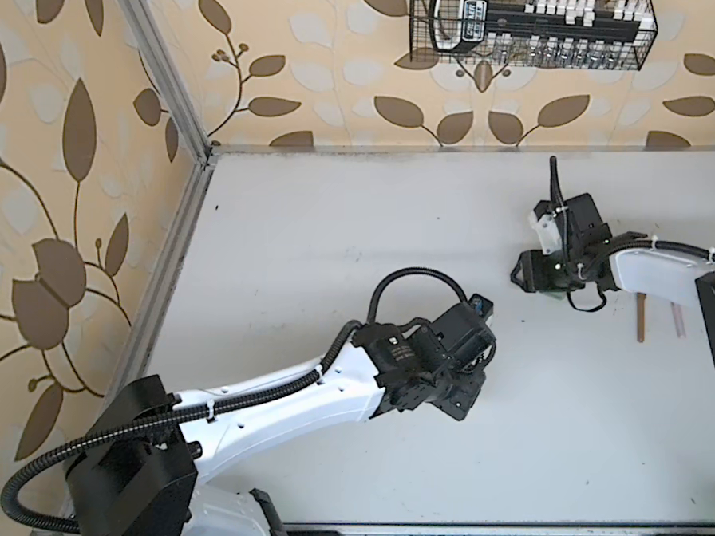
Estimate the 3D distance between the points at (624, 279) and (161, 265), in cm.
84.7
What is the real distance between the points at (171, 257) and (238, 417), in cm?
74.7
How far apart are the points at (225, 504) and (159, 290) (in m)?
0.598
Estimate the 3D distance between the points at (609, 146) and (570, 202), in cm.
48.8
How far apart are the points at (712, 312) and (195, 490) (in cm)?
46.2
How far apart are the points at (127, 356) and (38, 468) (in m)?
0.654
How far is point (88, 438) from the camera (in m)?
0.404
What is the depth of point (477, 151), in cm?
125.9
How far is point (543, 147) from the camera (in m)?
1.254
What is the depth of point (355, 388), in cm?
53.9
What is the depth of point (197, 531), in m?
0.518
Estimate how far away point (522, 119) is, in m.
1.212
